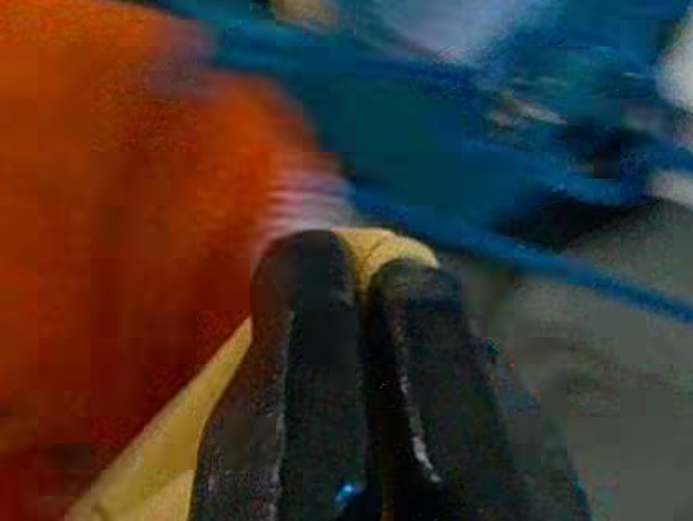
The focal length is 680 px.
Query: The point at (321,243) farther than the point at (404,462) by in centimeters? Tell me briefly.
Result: By about 2.9cm.
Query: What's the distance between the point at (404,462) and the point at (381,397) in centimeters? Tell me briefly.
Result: Around 0.8cm.
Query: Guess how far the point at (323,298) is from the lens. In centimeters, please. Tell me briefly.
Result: Depth: 7.7cm.
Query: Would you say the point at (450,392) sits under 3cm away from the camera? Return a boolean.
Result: False
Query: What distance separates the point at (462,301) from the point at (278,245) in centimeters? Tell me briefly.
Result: approx 2.9cm
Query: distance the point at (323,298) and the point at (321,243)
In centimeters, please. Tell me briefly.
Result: I'd say 1.6cm.
